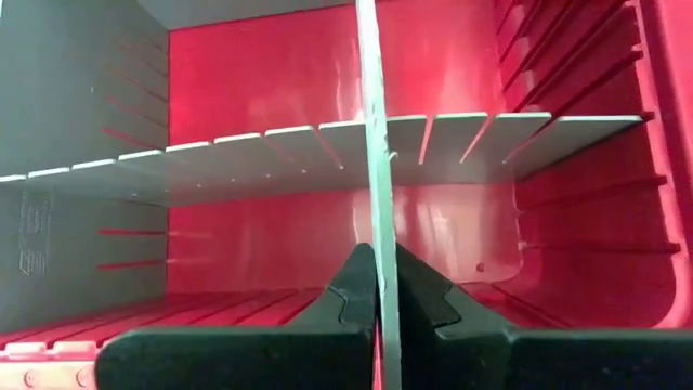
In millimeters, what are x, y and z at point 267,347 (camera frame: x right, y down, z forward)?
(-8, 15, 34)

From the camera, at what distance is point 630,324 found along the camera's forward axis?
140 millimetres

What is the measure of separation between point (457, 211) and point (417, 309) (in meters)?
0.19

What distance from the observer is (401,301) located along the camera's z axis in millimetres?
76

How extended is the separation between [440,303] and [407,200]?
0.606 ft

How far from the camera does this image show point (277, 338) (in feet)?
0.11

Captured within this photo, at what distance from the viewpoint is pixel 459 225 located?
0.24 meters

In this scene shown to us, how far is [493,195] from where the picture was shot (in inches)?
9.56

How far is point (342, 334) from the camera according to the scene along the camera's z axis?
3.5 cm

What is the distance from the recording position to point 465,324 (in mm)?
58

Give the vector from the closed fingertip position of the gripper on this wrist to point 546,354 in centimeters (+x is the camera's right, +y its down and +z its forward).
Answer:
(1.0, -0.3, -7.5)

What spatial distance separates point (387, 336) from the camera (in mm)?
67

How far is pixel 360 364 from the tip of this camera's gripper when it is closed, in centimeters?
7.6

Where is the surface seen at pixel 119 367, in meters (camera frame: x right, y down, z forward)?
(-0.023, 0.017, 0.034)

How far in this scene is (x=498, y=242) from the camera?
0.24 metres

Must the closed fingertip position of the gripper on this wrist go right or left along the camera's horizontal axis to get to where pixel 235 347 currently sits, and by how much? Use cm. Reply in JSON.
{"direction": "left", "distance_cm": 2.1}

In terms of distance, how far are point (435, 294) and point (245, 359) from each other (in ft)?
0.15

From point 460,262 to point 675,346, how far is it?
0.711 ft

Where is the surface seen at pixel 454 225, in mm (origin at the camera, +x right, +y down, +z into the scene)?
(73, 20, 244)

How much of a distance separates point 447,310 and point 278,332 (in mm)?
39
